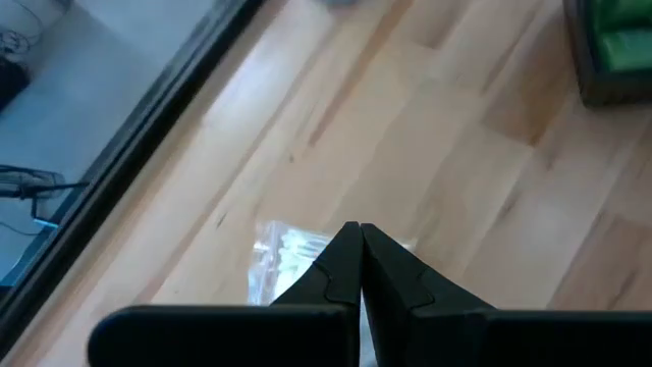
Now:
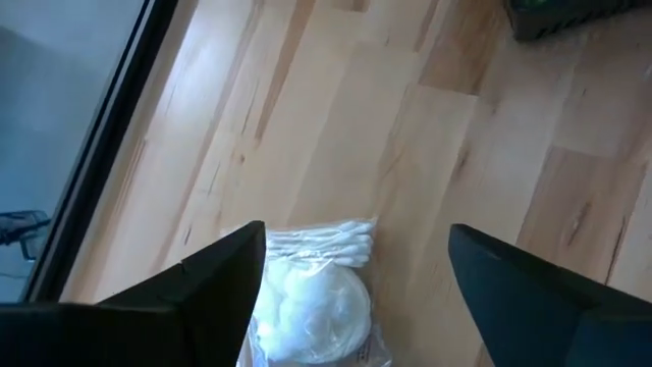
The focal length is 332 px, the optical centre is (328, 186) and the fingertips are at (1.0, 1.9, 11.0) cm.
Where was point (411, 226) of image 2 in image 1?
[447, 256]
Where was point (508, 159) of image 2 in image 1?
[556, 214]
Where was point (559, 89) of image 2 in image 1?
[617, 158]
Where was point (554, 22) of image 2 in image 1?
[623, 94]
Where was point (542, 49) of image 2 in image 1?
[607, 116]
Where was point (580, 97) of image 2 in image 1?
[639, 169]
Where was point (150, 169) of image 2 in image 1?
[199, 150]
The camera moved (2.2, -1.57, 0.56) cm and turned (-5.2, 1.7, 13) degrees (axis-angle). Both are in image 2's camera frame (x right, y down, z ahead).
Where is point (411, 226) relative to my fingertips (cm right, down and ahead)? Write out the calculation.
Same point in image 1: (447, 256)
Lens distortion: small
Corrected for the turn = (447, 256) rotated by (5.2, -1.7, -13) degrees = (444, 198)
Parallax in x = 444 − 411 = 33 px
Pixels from centre = 444 − 328 = 116 px
Depth = (focal length × move right − pixels from centre × move ahead) ÷ parallax = (332 × 2.2 − 116 × 0.56) ÷ 33 = (730.4 − 64.96) ÷ 33 = 665.44 ÷ 33 = 20.2 cm
Right of the camera = (x − centre x) × depth ÷ focal length = (411 − 328) × 20.2 ÷ 332 = 5.0 cm
Down from the camera = (y − centre y) × depth ÷ focal length = (226 − 186) × 20.2 ÷ 332 = 2.4 cm
Offset = (right, down, depth) − fingertips = (5.0, 2.4, 20.2) − (1.0, 1.9, 11.0) = (4.0, 0.5, 9.2) cm
Between the fingers? no
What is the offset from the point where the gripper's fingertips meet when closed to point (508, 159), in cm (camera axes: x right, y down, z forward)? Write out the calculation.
Same point in image 1: (556, 214)
Lens distortion: small
Corrected for the turn = (556, 214) rotated by (5.2, -1.7, -13) degrees = (540, 134)
Parallax in x = 540 − 508 = 32 px
Pixels from centre = 540 − 328 = 212 px
Depth = (focal length × move right − pixels from centre × move ahead) ÷ parallax = (332 × 2.2 − 212 × 0.56) ÷ 32 = (730.4 − 118.72) ÷ 32 = 611.68 ÷ 32 = 19.1 cm
Right of the camera ≈ 10.5 cm
Down from the camera ≈ -1.6 cm
Offset = (right, down, depth) − fingertips = (10.5, -1.6, 19.1) − (1.0, 1.9, 11.0) = (9.5, -3.5, 8.1) cm
Between the fingers? no
